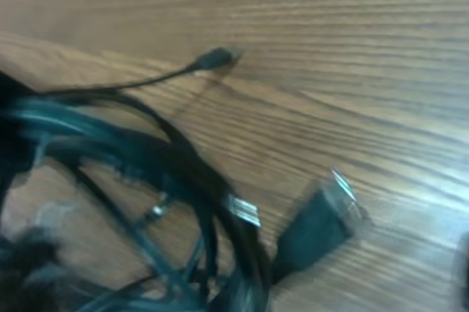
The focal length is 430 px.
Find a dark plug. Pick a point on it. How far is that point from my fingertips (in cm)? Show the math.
Where the fingertips would meet: at (266, 252), depth: about 9.5 cm
Dark plug: at (328, 221), depth: about 12.2 cm
Ahead = object depth - fingertip depth = 12.2 - 9.5 = 2.7 cm
Right of the fingertips: about 1.7 cm
Down from the fingertips: about 0.1 cm
Total distance = sqrt(ahead^2 + right^2 + down^2) = sqrt(2.7^2 + 1.7^2 + 0.1^2) = 3.2 cm
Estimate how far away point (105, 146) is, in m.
0.091
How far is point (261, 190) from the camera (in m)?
0.297
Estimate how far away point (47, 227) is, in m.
0.364
